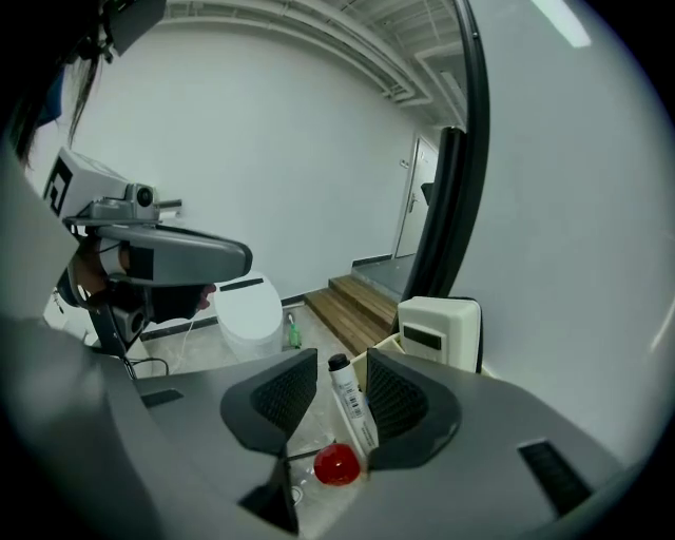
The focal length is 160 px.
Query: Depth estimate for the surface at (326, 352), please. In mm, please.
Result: Maybe 1223 mm.
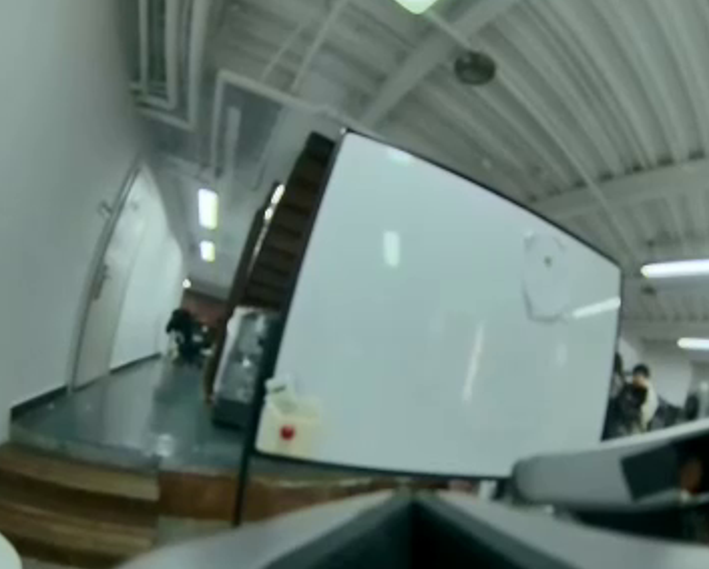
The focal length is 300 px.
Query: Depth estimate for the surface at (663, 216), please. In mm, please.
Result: Maybe 1996 mm.
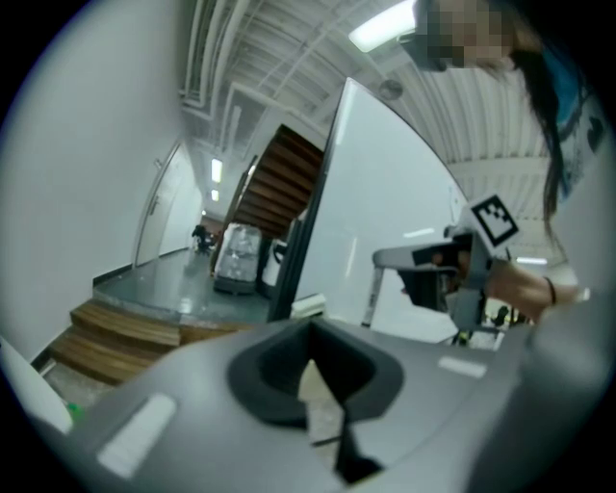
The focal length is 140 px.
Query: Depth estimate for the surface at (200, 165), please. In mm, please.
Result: Maybe 2782 mm.
